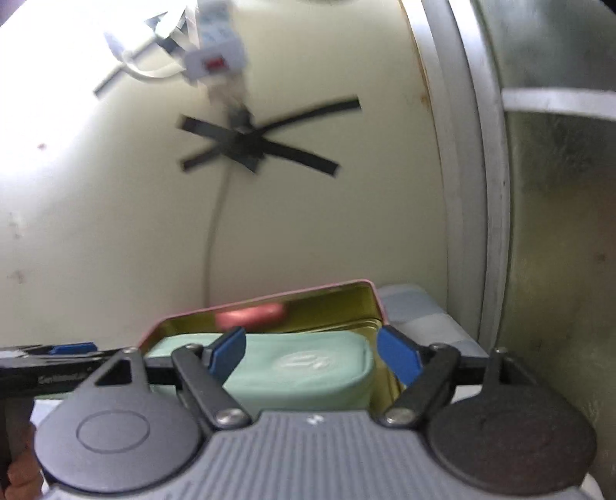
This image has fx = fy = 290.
(1) Relative to the camera, is point 543,142 farther off than point 194,293? Return a boolean.
Solution: false
(2) Estimate depth: point 94,168.
Solution: 27.7 cm
(3) Which sits further from the lens, point 88,307 or point 149,369?
Solution: point 88,307
(4) What depth would a depth sensor at the camera report for point 278,325?
Solution: 34.1 cm
